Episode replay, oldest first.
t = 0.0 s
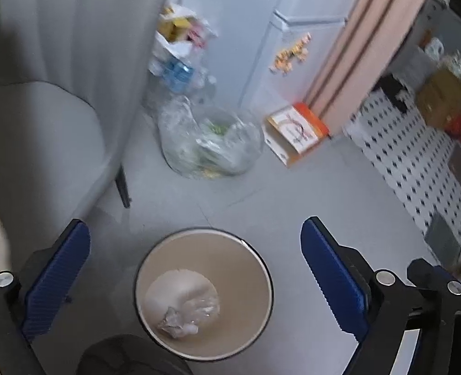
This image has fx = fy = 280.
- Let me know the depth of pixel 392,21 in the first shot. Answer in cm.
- ~80.2 cm
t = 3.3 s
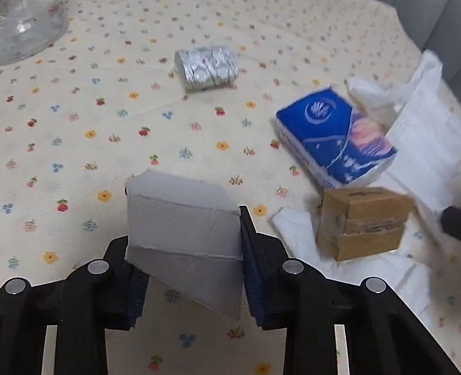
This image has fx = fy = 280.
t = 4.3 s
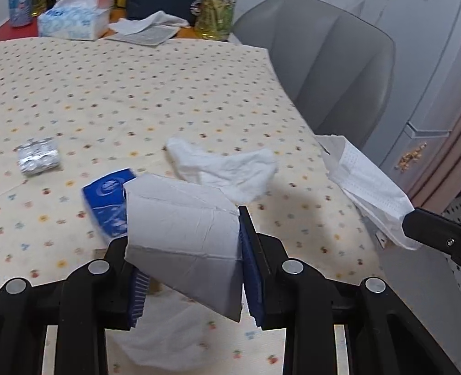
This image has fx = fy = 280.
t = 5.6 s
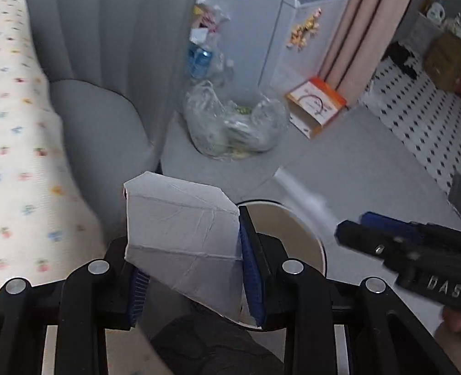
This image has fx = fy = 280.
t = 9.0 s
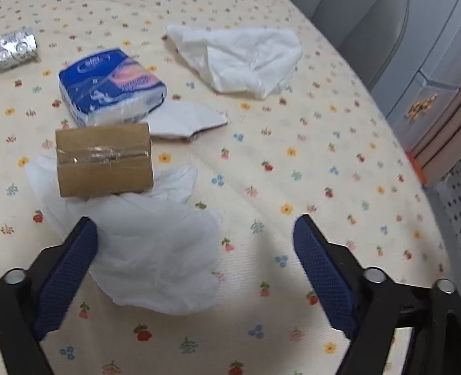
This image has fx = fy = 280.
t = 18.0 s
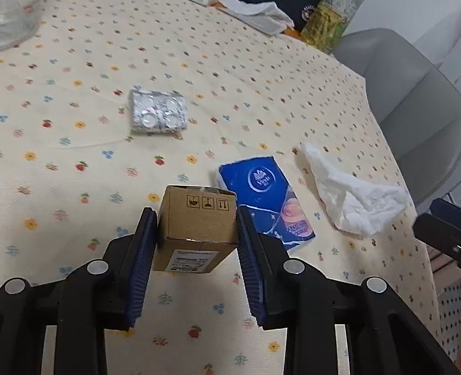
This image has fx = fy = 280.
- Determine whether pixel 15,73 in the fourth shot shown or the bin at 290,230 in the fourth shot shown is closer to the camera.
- Pixel 15,73 in the fourth shot shown
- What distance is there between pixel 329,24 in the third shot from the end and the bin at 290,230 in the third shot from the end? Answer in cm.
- ~88.8 cm
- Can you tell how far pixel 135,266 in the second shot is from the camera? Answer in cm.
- ~8.1 cm
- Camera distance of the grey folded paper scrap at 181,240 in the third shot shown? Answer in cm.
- ~8.9 cm
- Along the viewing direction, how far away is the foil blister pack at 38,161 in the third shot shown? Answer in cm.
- ~22.7 cm
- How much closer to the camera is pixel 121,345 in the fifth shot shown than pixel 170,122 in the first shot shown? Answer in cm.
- 79.6 cm
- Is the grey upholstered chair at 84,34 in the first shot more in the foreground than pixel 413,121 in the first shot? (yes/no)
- Yes
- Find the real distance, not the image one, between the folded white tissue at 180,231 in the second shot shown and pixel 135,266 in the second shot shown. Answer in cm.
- ~1.9 cm
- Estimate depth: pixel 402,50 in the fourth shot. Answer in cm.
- ~193.7 cm
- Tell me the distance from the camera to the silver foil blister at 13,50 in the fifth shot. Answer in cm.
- ~15.3 cm
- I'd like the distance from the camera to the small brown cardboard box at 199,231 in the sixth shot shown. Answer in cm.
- ~11.4 cm
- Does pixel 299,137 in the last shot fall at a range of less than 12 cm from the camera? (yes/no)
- No
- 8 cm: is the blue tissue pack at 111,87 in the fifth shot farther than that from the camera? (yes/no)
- Yes
